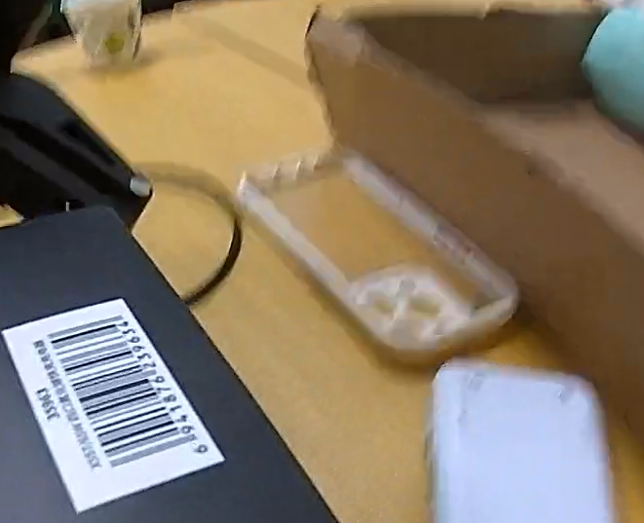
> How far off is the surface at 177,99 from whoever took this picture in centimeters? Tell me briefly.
Close to 44.0 centimeters.
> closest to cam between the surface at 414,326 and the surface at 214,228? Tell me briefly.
The surface at 414,326, by the look of it.
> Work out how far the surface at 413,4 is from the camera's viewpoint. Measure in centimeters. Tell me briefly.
Estimated at 67.4 centimeters.
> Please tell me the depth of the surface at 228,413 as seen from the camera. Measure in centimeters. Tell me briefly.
The surface at 228,413 sits about 8.7 centimeters away.
